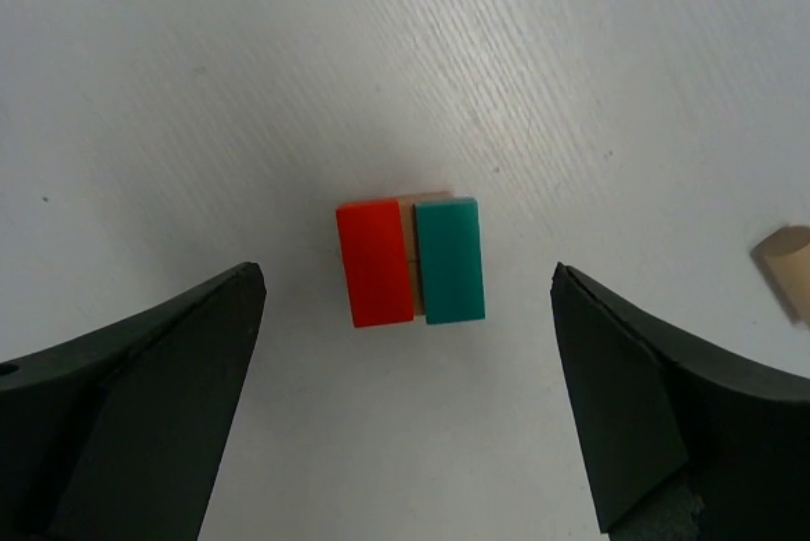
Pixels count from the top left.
Of the tan cylinder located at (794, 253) and the teal block located at (449, 253), the object closer to the gripper's fingertips is the teal block.
direction to move the tan cylinder to reach the red block located at (369, 226), left or right: left
